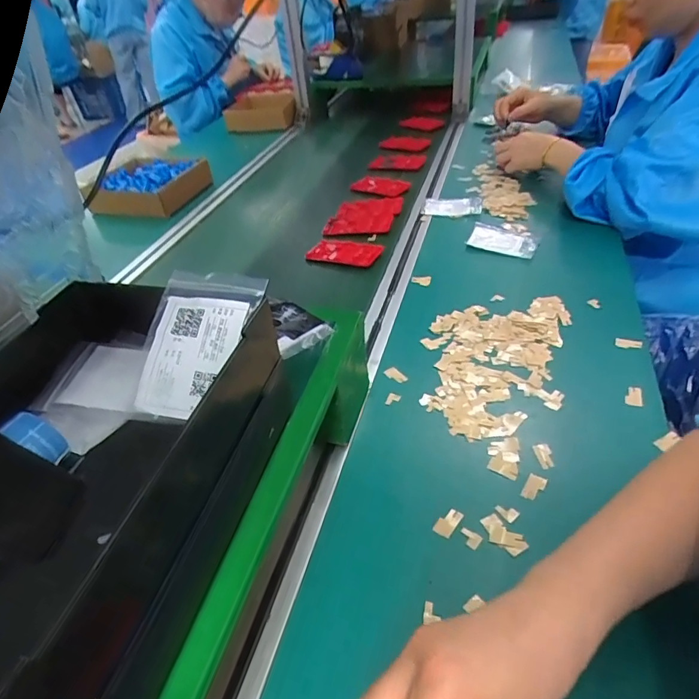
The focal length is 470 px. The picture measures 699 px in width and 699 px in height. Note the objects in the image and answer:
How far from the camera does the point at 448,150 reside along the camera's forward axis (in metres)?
1.114

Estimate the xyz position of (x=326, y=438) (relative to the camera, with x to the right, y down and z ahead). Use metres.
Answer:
(-0.023, 0.090, 0.479)

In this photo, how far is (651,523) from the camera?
28.6 cm

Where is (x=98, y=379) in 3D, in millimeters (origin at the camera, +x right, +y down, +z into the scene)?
(-172, 21, 324)

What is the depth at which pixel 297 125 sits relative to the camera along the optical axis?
1.410 m

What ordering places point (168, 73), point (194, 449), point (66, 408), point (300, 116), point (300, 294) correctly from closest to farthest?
point (66, 408), point (194, 449), point (300, 294), point (300, 116), point (168, 73)

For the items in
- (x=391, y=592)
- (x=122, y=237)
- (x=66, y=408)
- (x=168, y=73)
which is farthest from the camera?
(x=168, y=73)

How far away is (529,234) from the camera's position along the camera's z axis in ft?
2.464

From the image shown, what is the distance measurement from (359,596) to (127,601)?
0.625ft

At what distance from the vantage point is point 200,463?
0.489 metres

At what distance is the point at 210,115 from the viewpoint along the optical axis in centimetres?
164.5

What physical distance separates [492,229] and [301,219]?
0.465 meters

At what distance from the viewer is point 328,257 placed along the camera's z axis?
768mm

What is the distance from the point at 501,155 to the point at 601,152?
0.678 feet

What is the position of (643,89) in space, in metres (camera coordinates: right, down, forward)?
(0.486, -0.430, 0.782)

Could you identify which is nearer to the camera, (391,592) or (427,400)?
(391,592)

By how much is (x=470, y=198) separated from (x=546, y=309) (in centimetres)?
35.0

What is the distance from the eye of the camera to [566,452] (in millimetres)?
452

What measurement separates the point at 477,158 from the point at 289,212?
0.431m

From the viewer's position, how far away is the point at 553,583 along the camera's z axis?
0.848 ft

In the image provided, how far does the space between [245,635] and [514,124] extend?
1072 millimetres

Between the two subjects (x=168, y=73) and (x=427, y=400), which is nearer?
(x=427, y=400)

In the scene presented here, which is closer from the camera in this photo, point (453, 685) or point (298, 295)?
point (453, 685)
